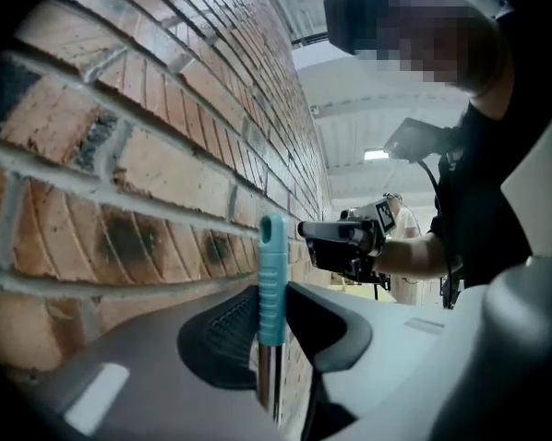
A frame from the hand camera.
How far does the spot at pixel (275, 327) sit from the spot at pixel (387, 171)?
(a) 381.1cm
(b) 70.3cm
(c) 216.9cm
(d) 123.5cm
a
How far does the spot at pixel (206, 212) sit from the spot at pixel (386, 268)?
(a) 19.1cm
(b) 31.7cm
b
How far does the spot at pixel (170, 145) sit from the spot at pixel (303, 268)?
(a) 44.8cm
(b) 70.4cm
a
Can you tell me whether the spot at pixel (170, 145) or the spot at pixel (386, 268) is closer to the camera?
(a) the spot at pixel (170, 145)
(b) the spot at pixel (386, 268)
a
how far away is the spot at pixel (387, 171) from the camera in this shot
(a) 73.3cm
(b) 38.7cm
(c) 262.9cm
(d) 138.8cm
c
